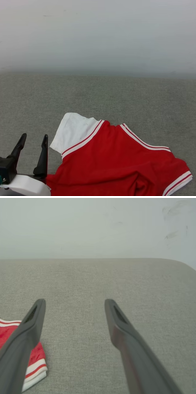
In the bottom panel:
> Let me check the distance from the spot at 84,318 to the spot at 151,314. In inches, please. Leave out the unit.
5
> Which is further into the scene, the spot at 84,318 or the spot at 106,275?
spot at 106,275
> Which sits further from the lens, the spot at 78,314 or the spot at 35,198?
spot at 35,198
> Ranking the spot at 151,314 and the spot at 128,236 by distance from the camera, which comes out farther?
spot at 128,236
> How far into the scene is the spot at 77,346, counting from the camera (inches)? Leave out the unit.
9
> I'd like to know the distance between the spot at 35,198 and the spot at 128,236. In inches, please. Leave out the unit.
15
